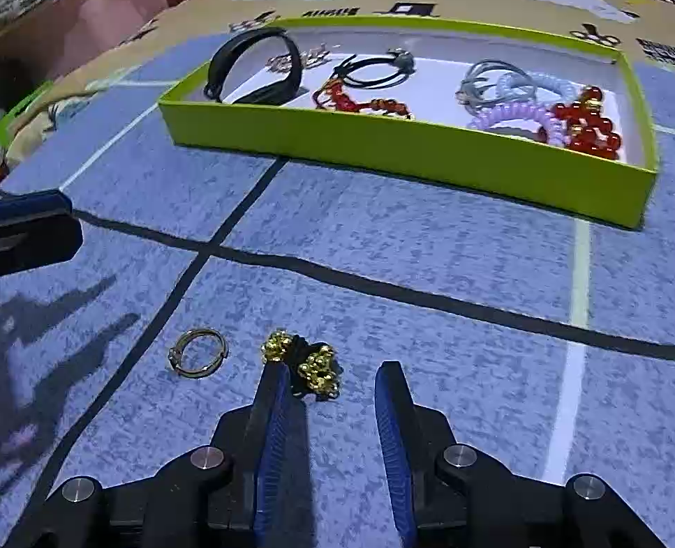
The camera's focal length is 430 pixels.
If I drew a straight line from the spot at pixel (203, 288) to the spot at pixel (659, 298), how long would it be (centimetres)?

18.9

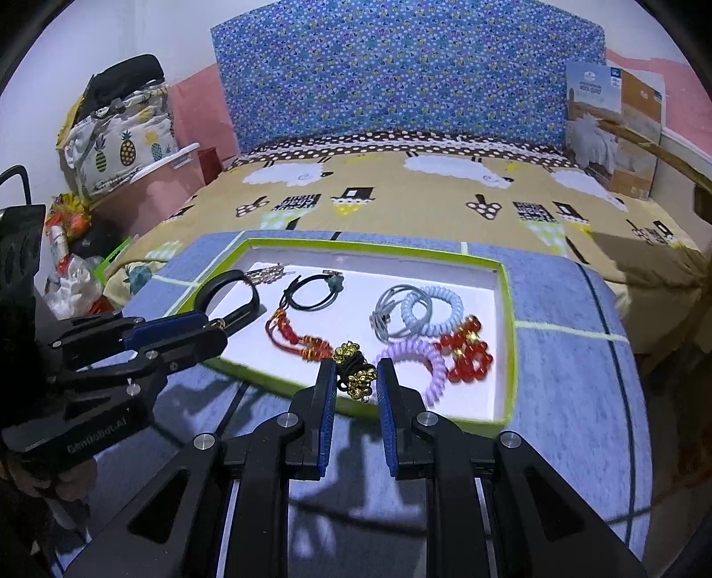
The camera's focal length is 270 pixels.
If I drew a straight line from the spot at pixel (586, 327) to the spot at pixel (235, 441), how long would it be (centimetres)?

28.2

